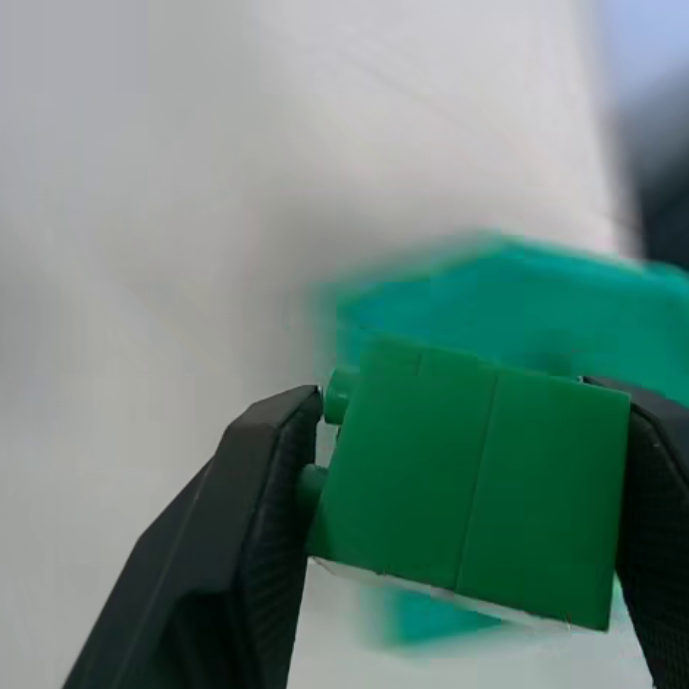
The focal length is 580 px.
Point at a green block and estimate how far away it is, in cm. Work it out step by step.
Pixel: (475, 484)
Opposite edges: (336, 444), (617, 513)
Size in the image = sqrt((617 - 336)**2 + (513 - 444)**2) = 289 px
True size ~ 3.9 cm
Distance = focal length * true size / size in the image = 580 * 3.9 / 289 = 7.8 cm
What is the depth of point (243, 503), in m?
0.064
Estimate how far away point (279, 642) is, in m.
0.071
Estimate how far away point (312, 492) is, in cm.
8.1
